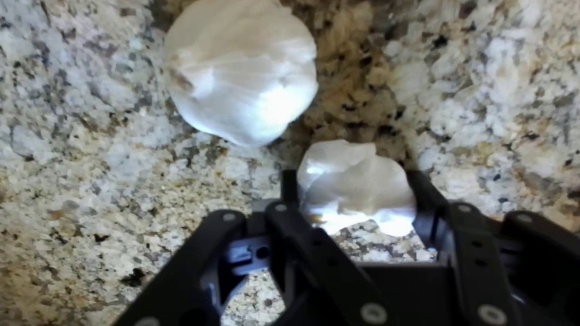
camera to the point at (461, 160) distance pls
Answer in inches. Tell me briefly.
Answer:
About 6.4 inches from the camera.
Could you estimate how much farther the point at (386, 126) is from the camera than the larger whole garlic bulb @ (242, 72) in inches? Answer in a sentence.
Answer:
The point at (386, 126) is 1.8 inches farther back.
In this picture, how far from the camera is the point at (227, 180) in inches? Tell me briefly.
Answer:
About 7.0 inches from the camera.
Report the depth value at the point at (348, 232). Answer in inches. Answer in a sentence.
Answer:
That's 7.3 inches.
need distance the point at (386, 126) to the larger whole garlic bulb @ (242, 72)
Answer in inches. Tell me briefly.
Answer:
roughly 3.1 inches
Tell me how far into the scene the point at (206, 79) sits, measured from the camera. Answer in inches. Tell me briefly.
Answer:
Close to 4.3 inches.
